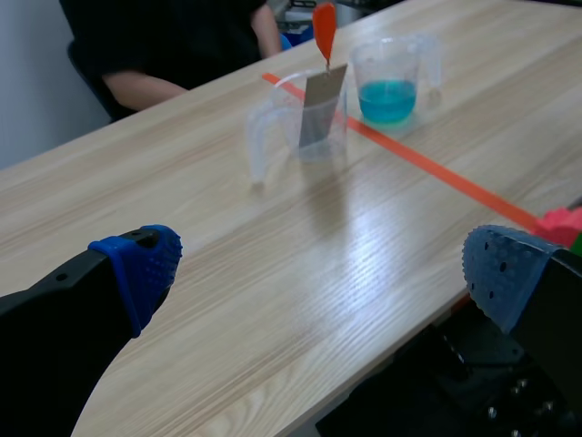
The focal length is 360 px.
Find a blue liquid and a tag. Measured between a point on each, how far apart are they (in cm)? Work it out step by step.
Blue liquid: at (386, 100), depth ≈ 46.9 cm
Tag: at (324, 86), depth ≈ 40.0 cm
Offset in the image plane ≈ 8.9 cm
Depth offset = 46.9 - 40.0 = 6.9 cm
Straight-line distance = √(offset in the image plane² + depth offset²) = √(8.9² + 6.9²) = 11.3 cm
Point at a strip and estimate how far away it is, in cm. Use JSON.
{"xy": [461, 184], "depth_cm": 38.9}
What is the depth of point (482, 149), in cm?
42.2
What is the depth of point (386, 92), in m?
0.464
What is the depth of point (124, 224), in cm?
43.9
